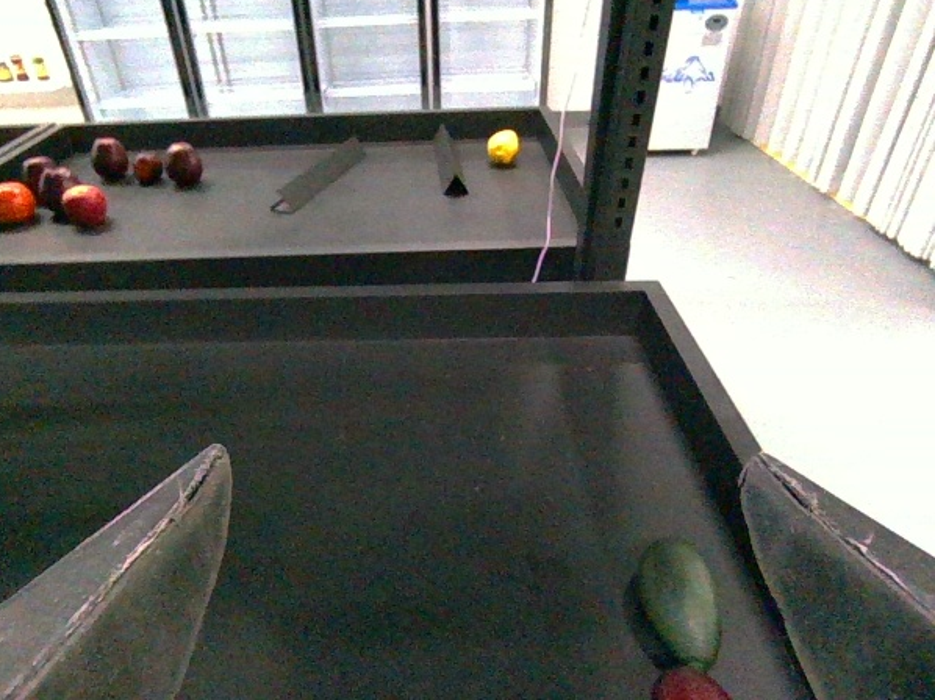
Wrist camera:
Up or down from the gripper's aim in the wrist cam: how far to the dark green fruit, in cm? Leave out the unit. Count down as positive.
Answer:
33.3
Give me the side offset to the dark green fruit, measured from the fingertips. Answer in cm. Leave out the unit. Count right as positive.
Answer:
17.2
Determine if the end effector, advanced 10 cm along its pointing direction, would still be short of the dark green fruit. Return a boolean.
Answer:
true
